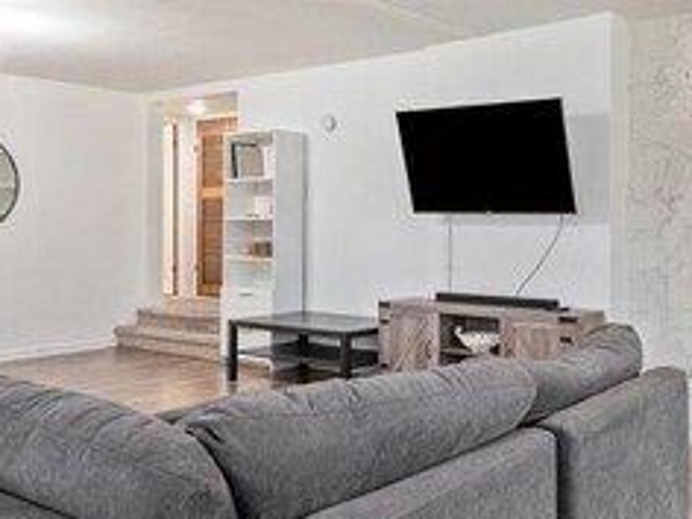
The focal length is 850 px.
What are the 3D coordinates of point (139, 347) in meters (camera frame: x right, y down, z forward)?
(-1.78, 0.75, 7.87)

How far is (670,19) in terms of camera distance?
4.87m

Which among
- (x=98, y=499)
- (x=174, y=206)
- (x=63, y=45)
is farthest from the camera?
(x=174, y=206)

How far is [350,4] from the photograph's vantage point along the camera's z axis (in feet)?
15.6

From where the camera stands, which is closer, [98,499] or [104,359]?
[98,499]

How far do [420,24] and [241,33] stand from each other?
1.20m

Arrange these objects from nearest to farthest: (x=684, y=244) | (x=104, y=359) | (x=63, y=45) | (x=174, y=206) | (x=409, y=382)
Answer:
(x=409, y=382), (x=684, y=244), (x=63, y=45), (x=104, y=359), (x=174, y=206)

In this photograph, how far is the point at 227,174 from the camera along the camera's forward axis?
277 inches

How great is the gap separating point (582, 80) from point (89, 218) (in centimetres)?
475

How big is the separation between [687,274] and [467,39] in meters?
2.12

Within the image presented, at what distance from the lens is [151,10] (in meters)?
5.02

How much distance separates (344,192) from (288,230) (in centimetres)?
57

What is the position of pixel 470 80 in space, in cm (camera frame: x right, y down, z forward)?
(86, -123, 567)

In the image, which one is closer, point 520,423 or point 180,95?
point 520,423

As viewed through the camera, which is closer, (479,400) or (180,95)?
(479,400)

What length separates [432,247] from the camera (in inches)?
236

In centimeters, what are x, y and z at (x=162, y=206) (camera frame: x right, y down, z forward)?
(-172, -54, 844)

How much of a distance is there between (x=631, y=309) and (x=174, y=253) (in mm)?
5203

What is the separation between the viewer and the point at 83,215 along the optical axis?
310 inches

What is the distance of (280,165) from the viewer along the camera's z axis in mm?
6728

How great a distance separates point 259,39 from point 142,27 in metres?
0.76

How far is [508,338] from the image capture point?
5026mm

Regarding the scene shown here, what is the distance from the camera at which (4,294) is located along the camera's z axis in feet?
24.3
